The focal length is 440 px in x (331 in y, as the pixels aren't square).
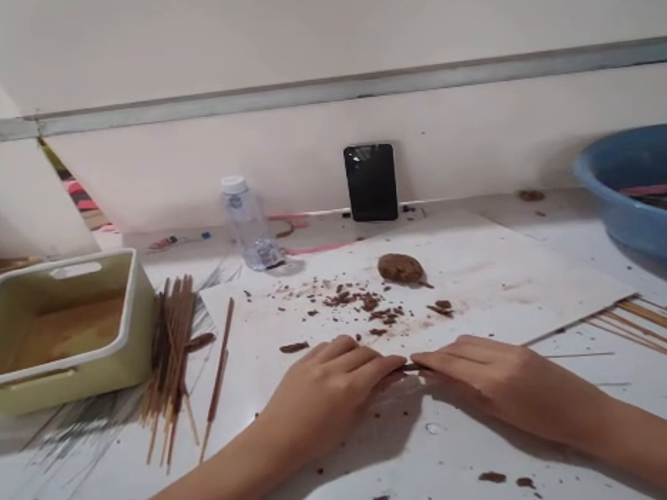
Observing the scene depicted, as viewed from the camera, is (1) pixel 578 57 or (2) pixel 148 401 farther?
(1) pixel 578 57

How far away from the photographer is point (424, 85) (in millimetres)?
596

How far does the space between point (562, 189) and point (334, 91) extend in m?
0.46

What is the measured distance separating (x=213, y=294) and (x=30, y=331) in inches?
9.56

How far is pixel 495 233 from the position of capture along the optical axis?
2.219 feet

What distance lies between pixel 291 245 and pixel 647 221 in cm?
48.5

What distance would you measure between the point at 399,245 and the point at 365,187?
0.443ft

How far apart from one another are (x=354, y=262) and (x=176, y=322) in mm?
270

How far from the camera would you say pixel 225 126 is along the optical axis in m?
0.67

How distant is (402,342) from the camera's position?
0.48 metres

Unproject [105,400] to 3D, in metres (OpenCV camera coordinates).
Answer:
(-0.251, 0.221, 0.468)

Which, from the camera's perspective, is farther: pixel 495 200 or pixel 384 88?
pixel 495 200

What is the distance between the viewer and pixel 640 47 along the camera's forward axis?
0.58 m

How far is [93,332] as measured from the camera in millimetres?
590

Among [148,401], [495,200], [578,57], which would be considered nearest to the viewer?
[148,401]

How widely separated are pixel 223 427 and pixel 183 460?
1.93 inches

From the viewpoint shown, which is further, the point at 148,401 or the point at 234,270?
the point at 234,270

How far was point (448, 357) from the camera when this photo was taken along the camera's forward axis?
0.38 meters

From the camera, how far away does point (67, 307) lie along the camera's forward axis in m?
0.61

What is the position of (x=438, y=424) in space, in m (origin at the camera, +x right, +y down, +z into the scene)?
(0.096, 0.211, 0.393)

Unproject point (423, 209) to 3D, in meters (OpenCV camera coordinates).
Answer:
(0.158, -0.092, 0.784)

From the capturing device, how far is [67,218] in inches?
30.29

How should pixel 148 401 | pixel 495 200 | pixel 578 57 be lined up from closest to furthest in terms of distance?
pixel 148 401 < pixel 578 57 < pixel 495 200
